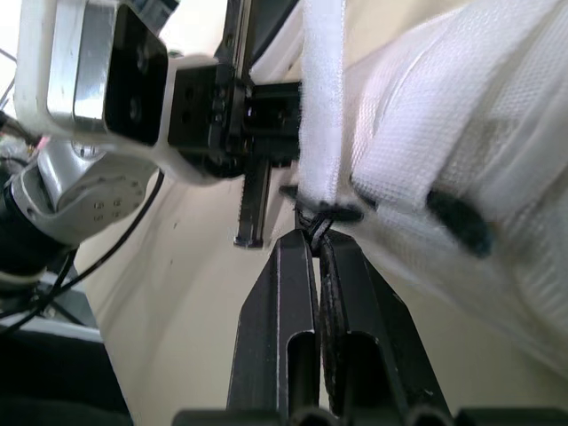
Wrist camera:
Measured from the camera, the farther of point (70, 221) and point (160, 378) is point (70, 221).
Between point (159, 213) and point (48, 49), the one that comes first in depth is point (48, 49).
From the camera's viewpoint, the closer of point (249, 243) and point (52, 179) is point (249, 243).
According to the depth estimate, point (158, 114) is 13.9 cm from the camera.
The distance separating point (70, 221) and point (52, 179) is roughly 2.9 cm.
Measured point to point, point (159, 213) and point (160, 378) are 13.0 cm apart.
